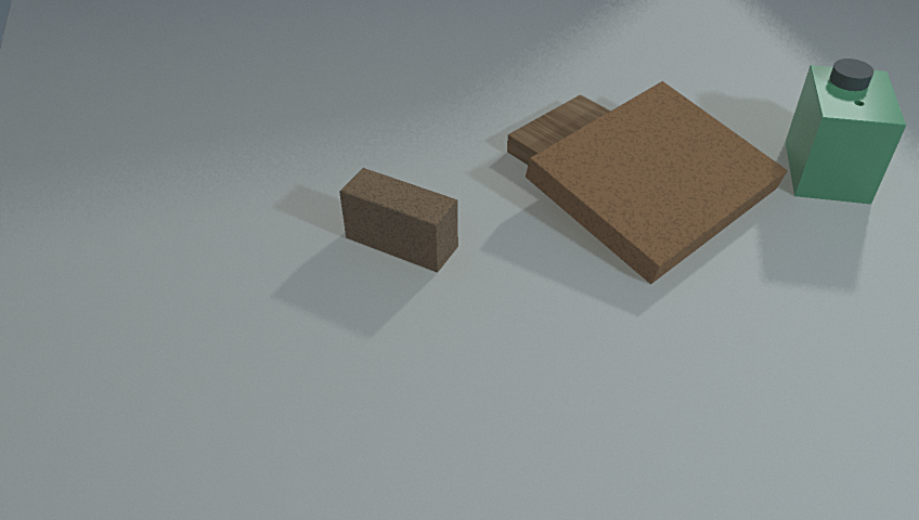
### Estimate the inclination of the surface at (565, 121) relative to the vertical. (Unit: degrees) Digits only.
90

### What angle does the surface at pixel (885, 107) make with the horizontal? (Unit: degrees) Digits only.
0

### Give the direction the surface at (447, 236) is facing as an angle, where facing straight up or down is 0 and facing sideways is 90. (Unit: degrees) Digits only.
90

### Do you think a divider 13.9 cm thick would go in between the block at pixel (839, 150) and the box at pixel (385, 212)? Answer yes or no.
yes

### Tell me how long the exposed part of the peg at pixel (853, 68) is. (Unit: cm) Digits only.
1.1

